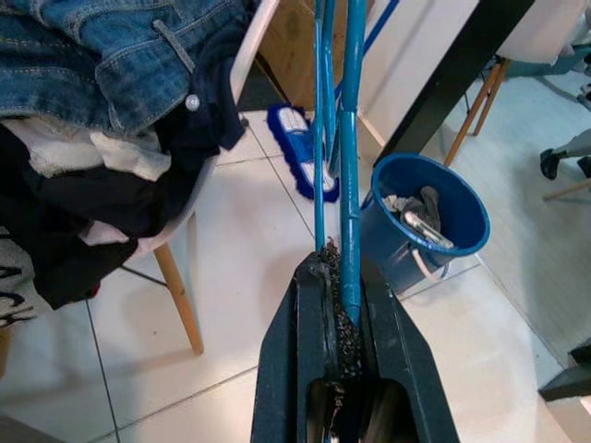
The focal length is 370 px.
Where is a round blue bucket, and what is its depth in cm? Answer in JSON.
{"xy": [407, 258], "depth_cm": 86.3}
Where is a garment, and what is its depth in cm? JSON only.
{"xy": [75, 71], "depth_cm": 28.6}
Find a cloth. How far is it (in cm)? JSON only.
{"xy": [62, 149], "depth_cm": 29.7}
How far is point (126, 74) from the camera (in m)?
0.273
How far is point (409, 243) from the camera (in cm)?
82.5
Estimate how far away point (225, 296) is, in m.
0.899
